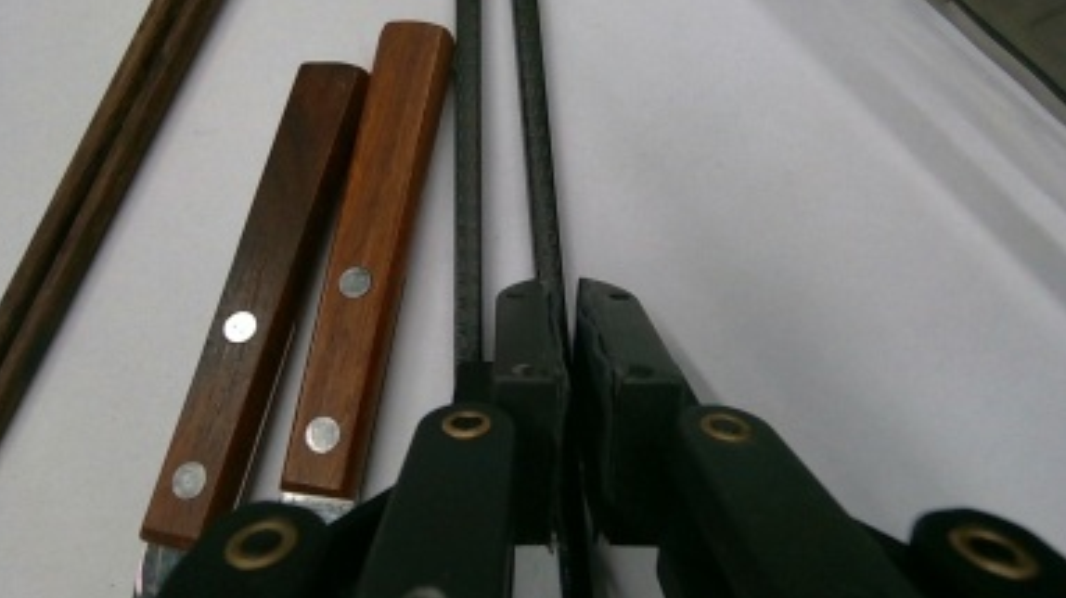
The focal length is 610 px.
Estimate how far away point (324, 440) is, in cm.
9.9
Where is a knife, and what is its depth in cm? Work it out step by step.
Position in the image: (215, 432)
Opposite edges: (211, 329), (283, 354)
Span in the image = √((283 − 211)² + (354 − 329)²) = 76 px
Real span ≈ 1.3 cm
Depth = focal length × real span ÷ span in the image = 610 × 1.3 ÷ 76 = 10.4 cm
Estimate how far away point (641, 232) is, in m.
0.118
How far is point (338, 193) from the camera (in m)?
0.123
